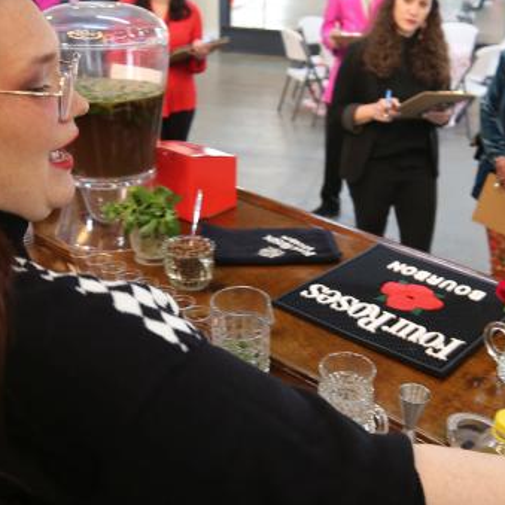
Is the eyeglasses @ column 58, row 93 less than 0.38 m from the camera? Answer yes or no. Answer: No.
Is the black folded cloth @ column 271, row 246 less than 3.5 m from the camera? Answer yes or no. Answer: Yes.
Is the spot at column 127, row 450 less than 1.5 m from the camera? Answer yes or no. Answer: Yes.
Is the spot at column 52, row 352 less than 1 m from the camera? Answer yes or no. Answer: Yes.
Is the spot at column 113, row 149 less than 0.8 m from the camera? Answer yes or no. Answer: No.
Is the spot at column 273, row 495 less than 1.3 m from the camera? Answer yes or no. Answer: Yes.
